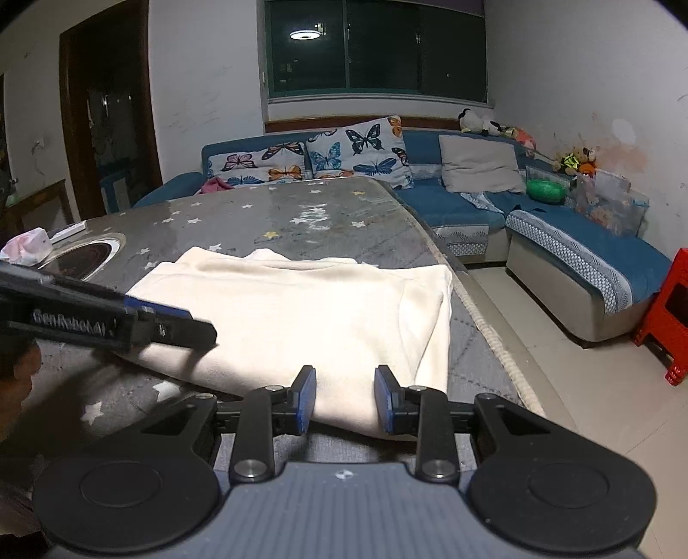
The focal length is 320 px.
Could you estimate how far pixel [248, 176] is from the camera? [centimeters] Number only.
169.8
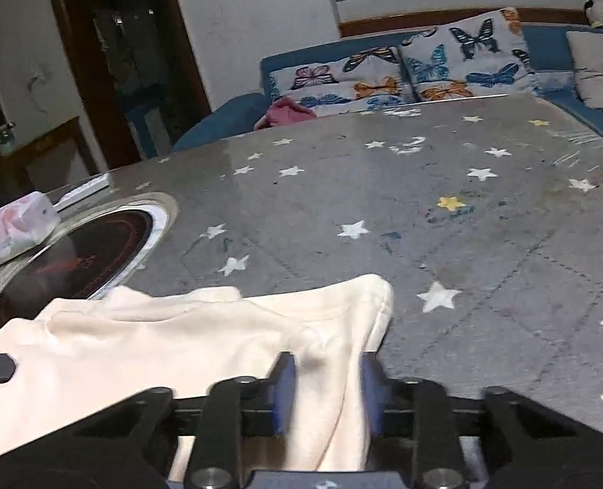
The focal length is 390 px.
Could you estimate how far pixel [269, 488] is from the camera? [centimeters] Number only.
5.2
